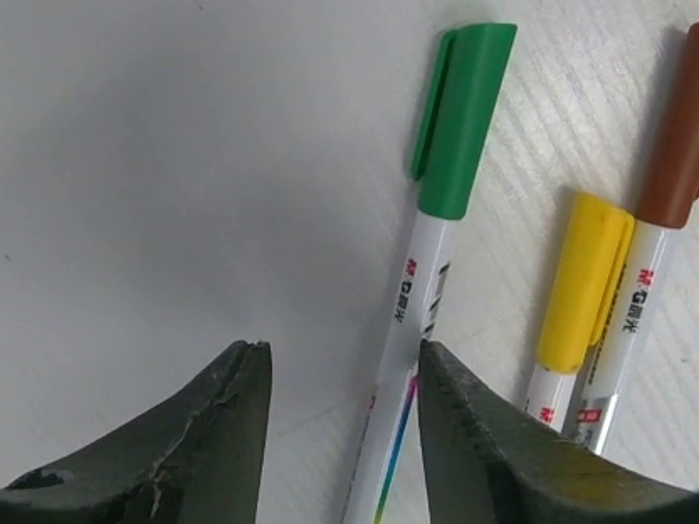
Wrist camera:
> Can you tell how far the surface at column 185, row 145 is from the camera (inches)? Answer in JSON.
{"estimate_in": 5.9}
> Can you tell how far the surface at column 224, row 234 is from the camera (inches)? Answer in JSON.
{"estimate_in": 6.1}
> Can you tell how far the surface at column 51, row 108 is from the camera (inches)? Answer in JSON.
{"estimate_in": 5.9}
